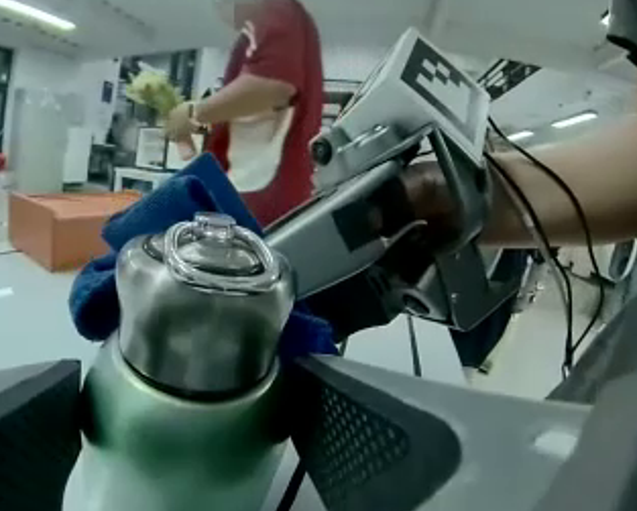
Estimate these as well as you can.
the drink container at (196, 302) depth estimate ... 6.1 centimetres
camera depth of the spot at pixel (29, 332) ... 18.1 centimetres
the spot at pixel (320, 5) camera range ... 291.3 centimetres
depth of the spot at pixel (253, 345) ... 7.2 centimetres
farther item, the spot at pixel (406, 9) vs the spot at pixel (86, 438) ... The spot at pixel (406, 9)
depth order the spot at pixel (344, 45) vs the spot at pixel (349, 218) - farther ... The spot at pixel (344, 45)
